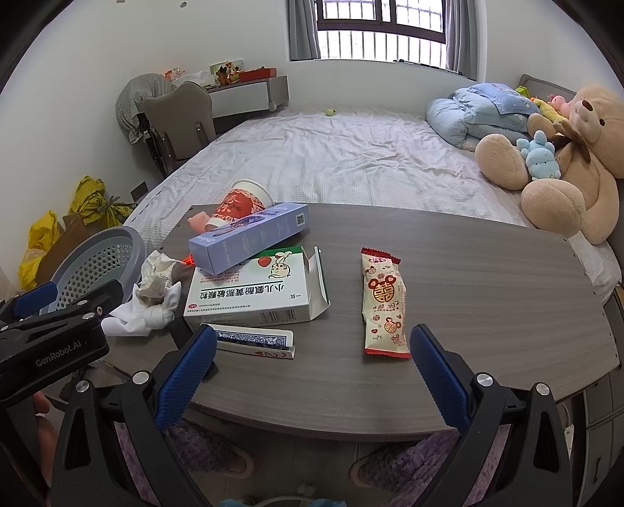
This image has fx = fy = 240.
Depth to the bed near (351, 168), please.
I'd estimate 26.6 inches.
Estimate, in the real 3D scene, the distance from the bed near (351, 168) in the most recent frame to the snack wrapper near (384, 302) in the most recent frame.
Estimated: 22.1 inches.
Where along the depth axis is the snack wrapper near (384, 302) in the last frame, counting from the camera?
I'd estimate 8.9 inches.
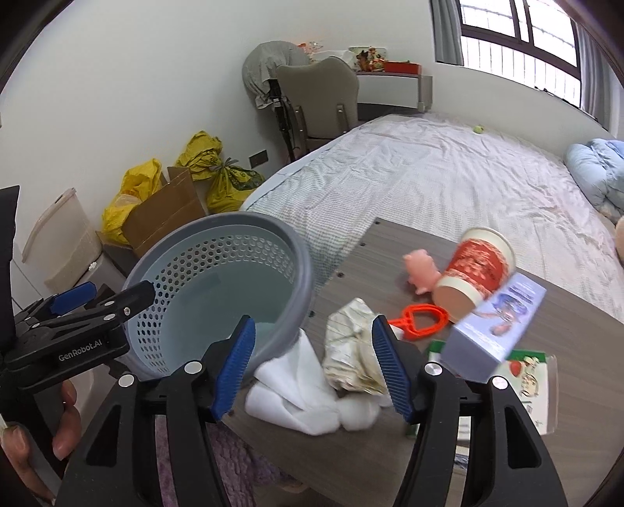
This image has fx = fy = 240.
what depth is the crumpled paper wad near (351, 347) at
6.8 inches or so.
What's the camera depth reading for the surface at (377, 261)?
Roughly 10.8 inches.
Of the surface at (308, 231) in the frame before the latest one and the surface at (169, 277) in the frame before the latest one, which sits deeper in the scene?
The surface at (308, 231) in the frame before the latest one is the more distant one.
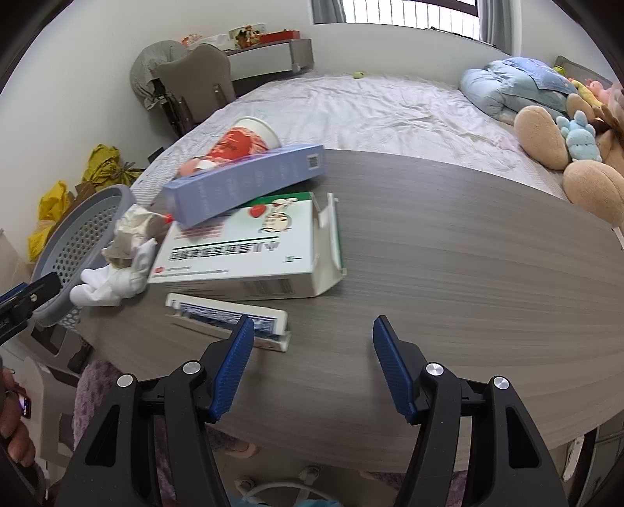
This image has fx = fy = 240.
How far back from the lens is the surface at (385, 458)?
Looks like 3.8 inches.
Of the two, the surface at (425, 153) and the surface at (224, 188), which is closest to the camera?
It looks like the surface at (224, 188) is nearer.
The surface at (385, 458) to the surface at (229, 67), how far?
Straight line: 54.8 inches.
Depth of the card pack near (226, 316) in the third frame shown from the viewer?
Approximately 5.7 inches.
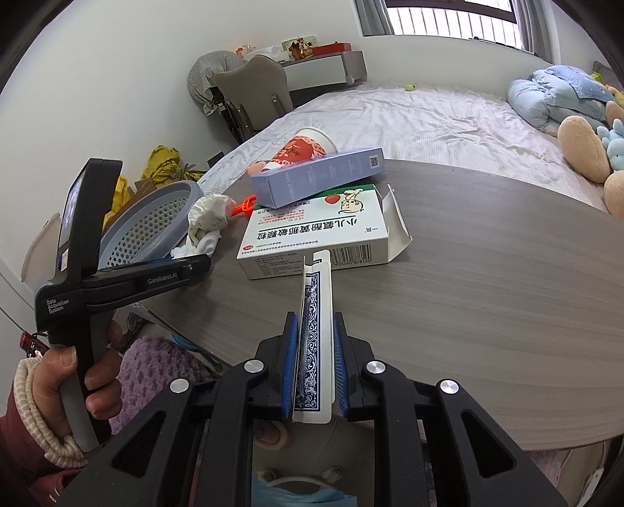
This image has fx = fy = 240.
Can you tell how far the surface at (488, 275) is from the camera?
6.2 inches, roughly.
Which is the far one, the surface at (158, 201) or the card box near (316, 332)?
The surface at (158, 201) sits farther back.
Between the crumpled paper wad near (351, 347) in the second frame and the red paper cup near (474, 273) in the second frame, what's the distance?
Approximately 4.8 inches.
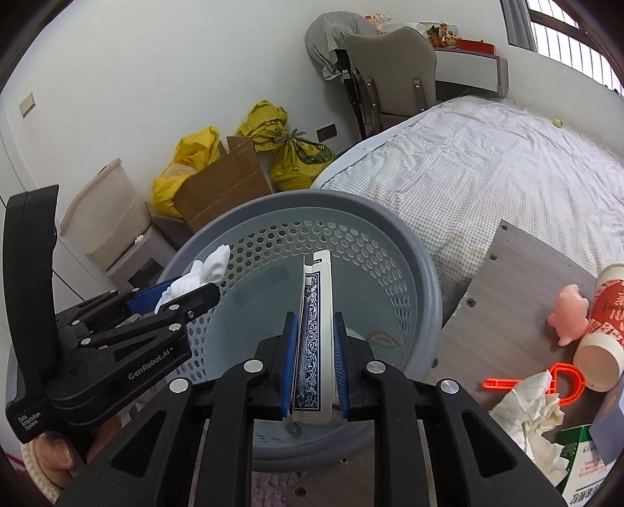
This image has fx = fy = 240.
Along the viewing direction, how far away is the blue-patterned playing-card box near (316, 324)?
The blue-patterned playing-card box near (316, 324) sits about 4.5 inches away.
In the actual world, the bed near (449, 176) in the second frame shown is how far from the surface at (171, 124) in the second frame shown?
51.5 inches or so.
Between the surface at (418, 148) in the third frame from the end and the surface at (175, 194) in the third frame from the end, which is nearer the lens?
It's the surface at (175, 194) in the third frame from the end.
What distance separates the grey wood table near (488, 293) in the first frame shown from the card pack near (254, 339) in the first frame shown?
Approximately 10.7 inches.
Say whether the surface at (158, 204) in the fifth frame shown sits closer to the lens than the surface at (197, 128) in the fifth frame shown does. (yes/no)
yes
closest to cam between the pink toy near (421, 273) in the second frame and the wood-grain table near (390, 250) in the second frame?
That would be the pink toy.
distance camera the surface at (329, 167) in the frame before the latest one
Close to 8.8 inches.
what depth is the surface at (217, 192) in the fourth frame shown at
Approximately 23.2 inches.
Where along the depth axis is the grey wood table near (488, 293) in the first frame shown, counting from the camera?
Roughly 9.3 inches from the viewpoint.
